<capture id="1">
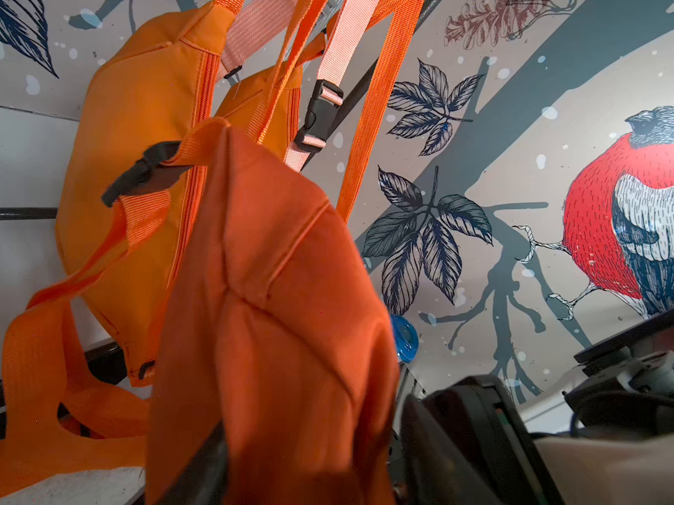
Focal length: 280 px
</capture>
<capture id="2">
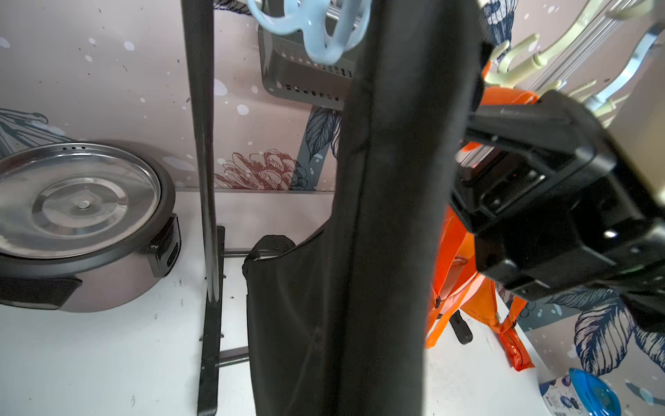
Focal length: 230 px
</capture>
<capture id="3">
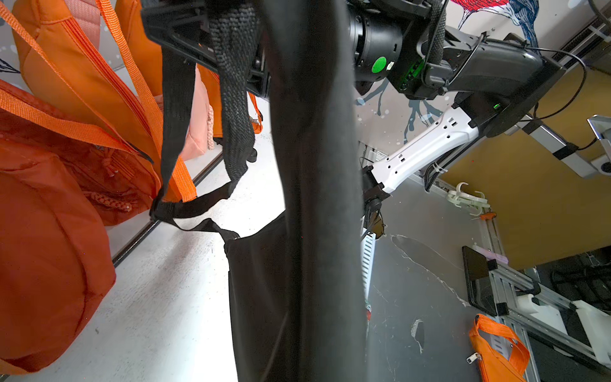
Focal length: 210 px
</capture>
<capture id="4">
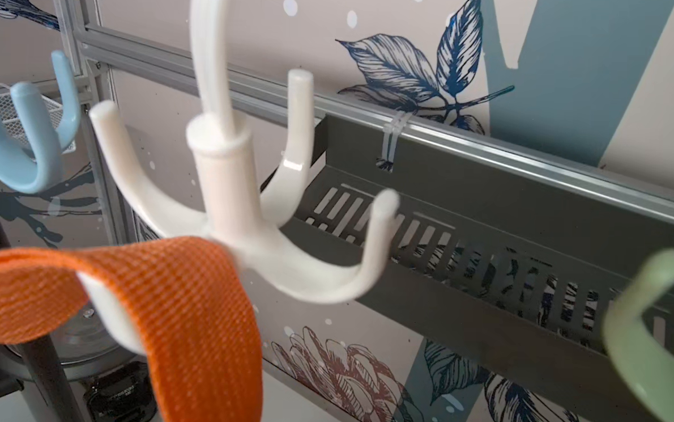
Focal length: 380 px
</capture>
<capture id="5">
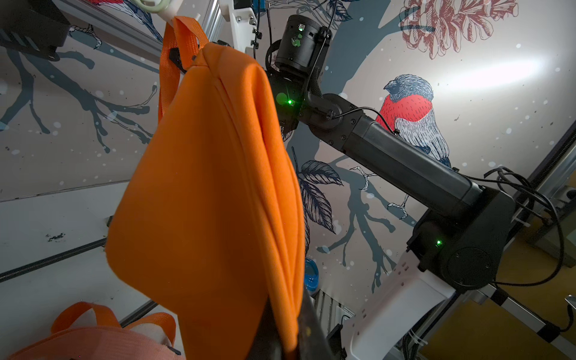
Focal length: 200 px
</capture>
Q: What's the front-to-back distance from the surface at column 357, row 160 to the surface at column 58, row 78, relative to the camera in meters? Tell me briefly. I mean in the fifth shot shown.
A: Just about 0.173 m.
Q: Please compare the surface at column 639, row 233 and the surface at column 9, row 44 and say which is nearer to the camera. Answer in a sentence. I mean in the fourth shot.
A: The surface at column 639, row 233 is the nearer one.
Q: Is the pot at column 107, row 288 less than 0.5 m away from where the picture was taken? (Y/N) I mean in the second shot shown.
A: Y
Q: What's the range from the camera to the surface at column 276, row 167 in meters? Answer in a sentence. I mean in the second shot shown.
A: I'd say 0.652 m.
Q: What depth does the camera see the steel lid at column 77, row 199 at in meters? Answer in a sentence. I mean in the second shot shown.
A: I'd say 0.318 m.
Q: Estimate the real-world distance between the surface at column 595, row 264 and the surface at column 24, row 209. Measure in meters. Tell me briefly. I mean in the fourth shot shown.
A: 0.705 m or so.
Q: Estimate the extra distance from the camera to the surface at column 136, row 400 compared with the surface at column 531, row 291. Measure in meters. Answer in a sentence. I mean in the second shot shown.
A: That's about 0.218 m.
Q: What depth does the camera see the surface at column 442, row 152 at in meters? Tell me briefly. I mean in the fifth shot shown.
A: Approximately 0.529 m.
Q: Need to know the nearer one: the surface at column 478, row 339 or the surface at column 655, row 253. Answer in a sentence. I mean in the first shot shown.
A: The surface at column 655, row 253 is nearer.
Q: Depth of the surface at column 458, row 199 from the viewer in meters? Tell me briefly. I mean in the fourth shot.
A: 0.351 m from the camera.
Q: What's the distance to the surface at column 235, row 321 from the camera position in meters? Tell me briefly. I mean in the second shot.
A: Around 0.436 m.
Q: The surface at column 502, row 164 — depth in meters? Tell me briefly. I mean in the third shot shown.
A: Roughly 0.684 m.
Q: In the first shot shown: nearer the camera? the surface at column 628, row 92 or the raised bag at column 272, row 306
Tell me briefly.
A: Closer: the raised bag at column 272, row 306
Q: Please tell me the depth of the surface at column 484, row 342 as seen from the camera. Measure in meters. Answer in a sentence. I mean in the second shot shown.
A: I'd say 0.613 m.
